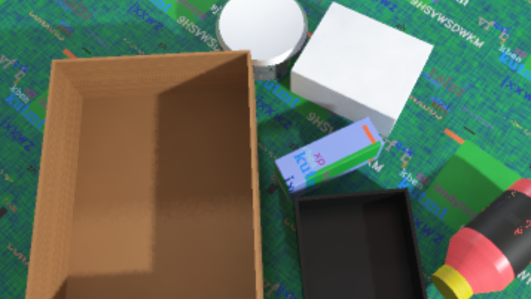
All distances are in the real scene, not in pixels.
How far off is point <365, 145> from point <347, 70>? 6.9cm
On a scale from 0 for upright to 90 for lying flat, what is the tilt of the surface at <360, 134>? 90°
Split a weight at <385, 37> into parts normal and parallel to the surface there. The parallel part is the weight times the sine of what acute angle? 0°
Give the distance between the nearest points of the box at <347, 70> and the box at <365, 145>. 0.6cm
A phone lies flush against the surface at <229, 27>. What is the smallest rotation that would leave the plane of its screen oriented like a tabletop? 0°
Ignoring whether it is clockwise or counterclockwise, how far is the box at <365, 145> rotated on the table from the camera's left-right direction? 26°
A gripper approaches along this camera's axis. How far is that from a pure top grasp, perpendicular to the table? 21°
